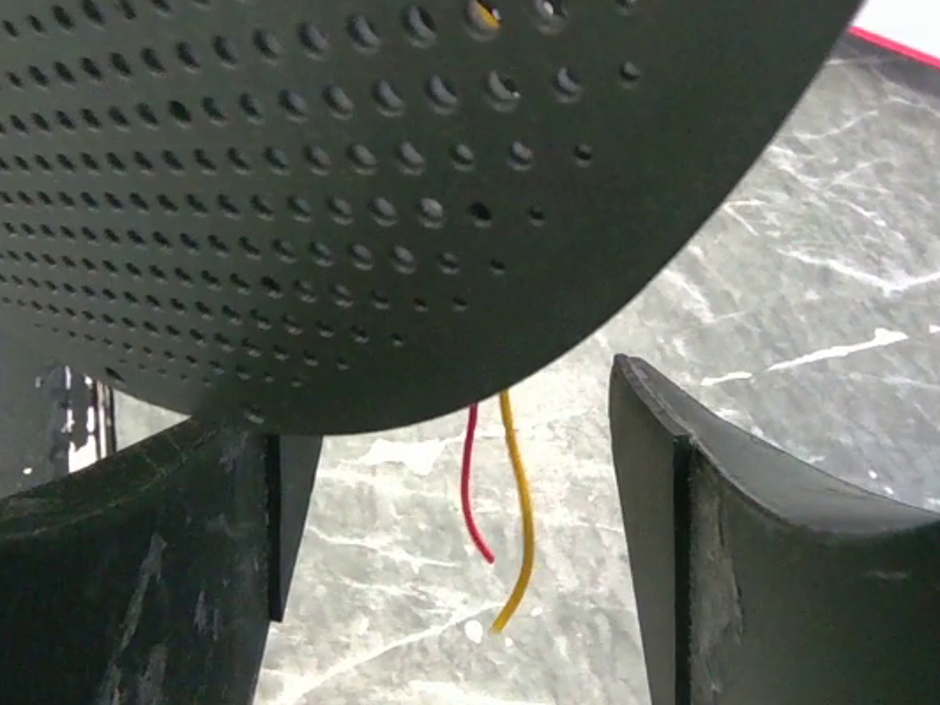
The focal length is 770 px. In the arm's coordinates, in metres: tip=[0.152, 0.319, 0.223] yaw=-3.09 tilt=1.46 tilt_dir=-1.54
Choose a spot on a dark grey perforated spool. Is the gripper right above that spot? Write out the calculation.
Dark grey perforated spool: at (308, 193)
Going straight down, the gripper lands at: (380, 596)
Offset right in the image ≈ -0.027 m
Offset up in the image ≈ -0.022 m (as if seen from straight overhead; perspective puts the point's pixel above the landing spot)
Image right, in the arm's axes = (cos(yaw), sin(yaw)) = (cos(-3.09), sin(-3.09)) = (-0.999, -0.052)
Image up, in the arm's axes = (-sin(yaw), cos(yaw)) = (0.052, -0.999)
Move = offset right × image right + offset up × image up = -0.027 × (-0.999, -0.052) + (-0.022) × (0.052, -0.999) = (0.026, 0.023) m
Target = tip + move = (0.152, 0.319) + (0.026, 0.023) = (0.178, 0.342) m
Length of the move = √(0.026² + 0.023²) = 0.035 m
Lined up (within 0.02 m)? 0.035 ≥ 0.02, so no
